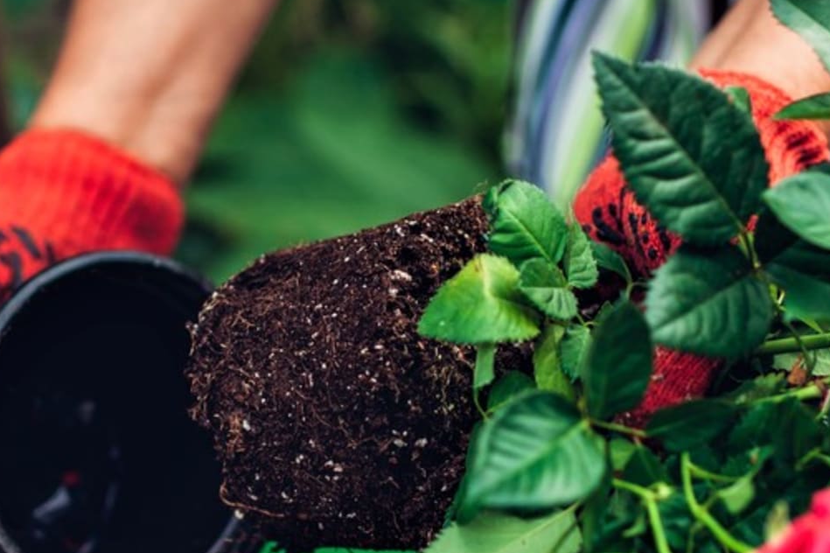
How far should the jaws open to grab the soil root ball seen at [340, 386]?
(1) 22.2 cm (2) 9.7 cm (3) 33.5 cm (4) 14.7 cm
2
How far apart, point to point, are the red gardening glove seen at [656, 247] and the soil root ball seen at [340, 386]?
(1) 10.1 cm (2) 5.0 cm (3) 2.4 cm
1
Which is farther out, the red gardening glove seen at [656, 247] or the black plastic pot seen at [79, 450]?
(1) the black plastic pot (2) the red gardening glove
1
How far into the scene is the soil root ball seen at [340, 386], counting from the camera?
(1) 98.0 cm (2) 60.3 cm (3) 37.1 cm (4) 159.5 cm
2
